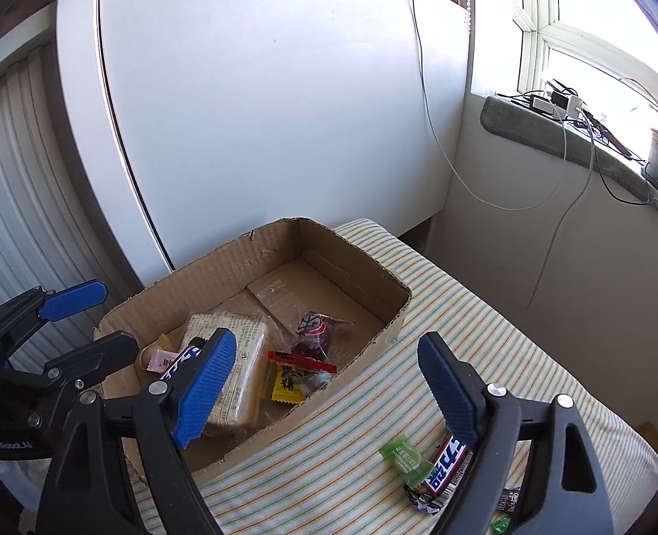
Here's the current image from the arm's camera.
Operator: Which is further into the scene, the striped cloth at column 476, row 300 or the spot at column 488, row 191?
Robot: the spot at column 488, row 191
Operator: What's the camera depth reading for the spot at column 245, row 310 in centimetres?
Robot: 27.3 cm
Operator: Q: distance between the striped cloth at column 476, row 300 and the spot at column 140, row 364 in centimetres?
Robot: 37.3 cm
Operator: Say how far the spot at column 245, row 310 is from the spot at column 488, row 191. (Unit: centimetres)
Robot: 55.3 cm
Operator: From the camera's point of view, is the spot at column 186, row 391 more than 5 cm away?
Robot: yes
